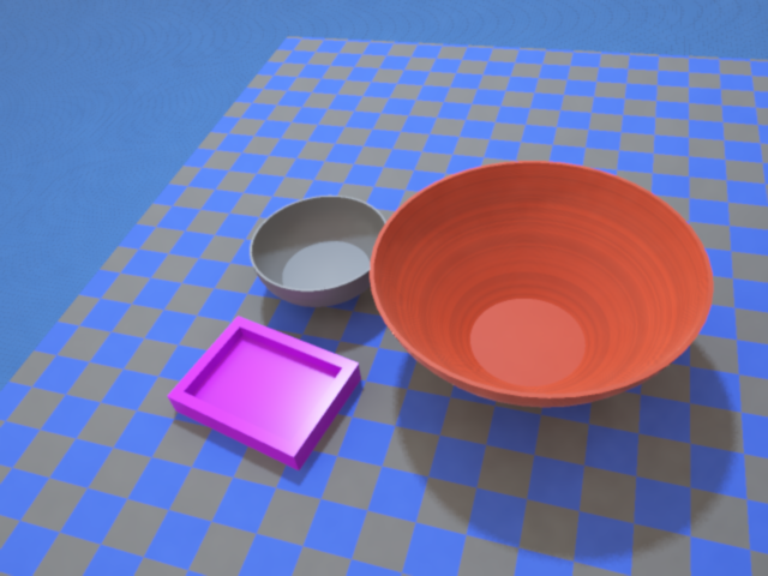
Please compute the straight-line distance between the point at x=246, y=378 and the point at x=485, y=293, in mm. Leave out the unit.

148

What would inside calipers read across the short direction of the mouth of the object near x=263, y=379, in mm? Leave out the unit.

51

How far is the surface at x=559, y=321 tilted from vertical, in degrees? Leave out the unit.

90

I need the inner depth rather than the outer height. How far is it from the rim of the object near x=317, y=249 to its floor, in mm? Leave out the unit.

27

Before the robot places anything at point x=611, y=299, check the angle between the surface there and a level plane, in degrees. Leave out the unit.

45

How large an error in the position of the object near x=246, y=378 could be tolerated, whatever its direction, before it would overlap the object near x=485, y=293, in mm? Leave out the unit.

37

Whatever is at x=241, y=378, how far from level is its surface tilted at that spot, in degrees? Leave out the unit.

0

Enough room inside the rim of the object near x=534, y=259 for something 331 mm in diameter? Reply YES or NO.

NO

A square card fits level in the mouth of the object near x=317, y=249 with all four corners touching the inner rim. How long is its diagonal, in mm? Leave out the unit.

84

